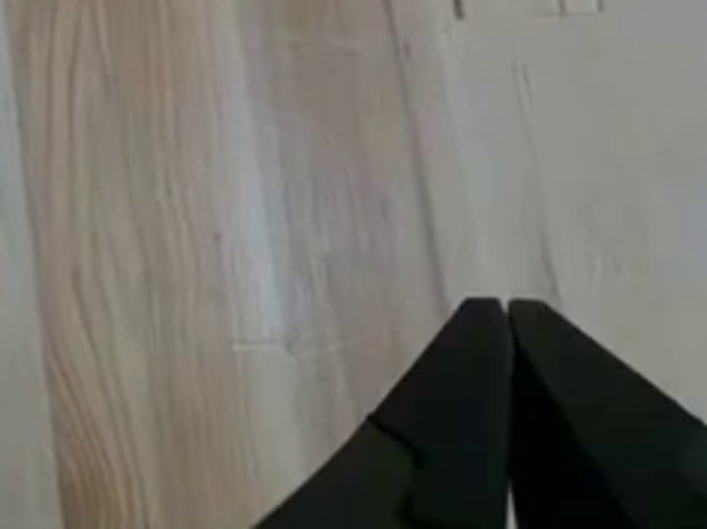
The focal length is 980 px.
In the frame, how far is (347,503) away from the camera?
6.5 centimetres

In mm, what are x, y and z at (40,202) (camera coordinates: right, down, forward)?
(-57, -12, 182)

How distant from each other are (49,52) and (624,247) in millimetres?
128

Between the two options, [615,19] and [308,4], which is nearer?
[308,4]

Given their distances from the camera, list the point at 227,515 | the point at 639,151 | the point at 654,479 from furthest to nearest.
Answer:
the point at 639,151 → the point at 227,515 → the point at 654,479

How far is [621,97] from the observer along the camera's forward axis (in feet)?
0.729

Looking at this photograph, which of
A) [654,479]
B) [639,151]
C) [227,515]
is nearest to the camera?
[654,479]

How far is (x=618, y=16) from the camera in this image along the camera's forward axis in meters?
0.225

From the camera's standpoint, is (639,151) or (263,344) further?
(639,151)

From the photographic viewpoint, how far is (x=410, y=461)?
7.0 cm

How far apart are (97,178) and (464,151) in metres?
0.076

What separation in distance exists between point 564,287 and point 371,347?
0.046 metres

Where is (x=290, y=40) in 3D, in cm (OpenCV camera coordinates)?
(-1.3, -4.7, 20.0)

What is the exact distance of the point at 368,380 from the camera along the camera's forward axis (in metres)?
0.196

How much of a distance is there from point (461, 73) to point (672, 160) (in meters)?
0.056

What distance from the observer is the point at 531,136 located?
21.4cm

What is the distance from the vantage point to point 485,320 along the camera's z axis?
99 mm

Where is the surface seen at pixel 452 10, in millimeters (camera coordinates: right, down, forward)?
(22, -57, 212)

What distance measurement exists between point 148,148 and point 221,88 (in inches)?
0.75

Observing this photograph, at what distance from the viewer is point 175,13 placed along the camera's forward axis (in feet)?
0.636

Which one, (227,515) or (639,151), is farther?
(639,151)

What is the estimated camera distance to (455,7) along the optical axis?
212 mm
